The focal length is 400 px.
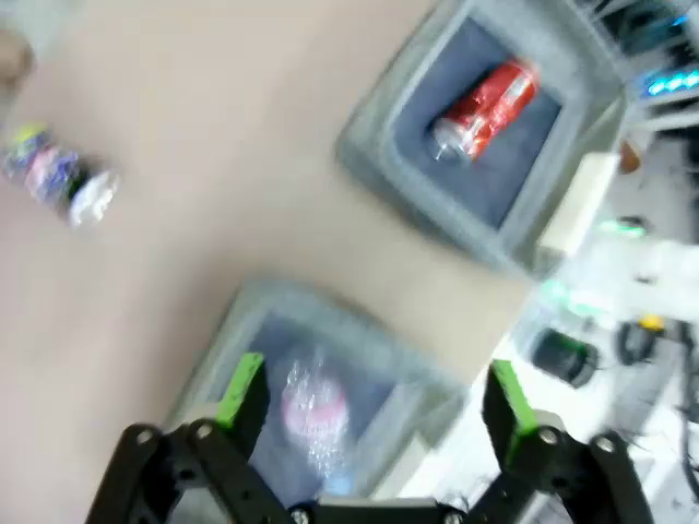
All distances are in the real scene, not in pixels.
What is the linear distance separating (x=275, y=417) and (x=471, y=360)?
227mm

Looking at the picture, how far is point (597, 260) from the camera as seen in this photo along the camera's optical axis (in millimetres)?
556

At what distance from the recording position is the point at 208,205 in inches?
13.21

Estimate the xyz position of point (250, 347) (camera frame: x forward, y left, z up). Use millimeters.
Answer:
(356, 92, -74)

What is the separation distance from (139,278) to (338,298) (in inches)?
7.44

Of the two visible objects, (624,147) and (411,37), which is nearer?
(411,37)

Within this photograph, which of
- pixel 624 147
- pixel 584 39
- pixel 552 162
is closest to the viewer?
pixel 584 39

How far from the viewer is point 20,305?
0.294 metres

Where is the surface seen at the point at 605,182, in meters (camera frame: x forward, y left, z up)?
(0.344, -0.264, 0.088)

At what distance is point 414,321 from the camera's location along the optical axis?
0.406 meters

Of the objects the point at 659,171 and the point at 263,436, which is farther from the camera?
the point at 659,171

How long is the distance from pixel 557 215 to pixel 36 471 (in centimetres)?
65.9

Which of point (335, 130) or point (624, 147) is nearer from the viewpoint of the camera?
point (335, 130)

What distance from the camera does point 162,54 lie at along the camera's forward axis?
0.302 metres

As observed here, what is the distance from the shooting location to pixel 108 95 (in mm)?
294

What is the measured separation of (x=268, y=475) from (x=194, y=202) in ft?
0.960

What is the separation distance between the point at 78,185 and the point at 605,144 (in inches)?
20.05

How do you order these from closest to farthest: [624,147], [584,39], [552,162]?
1. [584,39]
2. [552,162]
3. [624,147]

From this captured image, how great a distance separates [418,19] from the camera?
36.0cm

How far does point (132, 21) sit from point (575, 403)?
3.105 ft

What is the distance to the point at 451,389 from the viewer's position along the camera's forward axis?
353 mm

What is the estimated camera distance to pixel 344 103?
35.4 centimetres

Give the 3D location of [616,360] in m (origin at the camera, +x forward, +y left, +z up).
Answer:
(0.717, -0.585, -0.204)
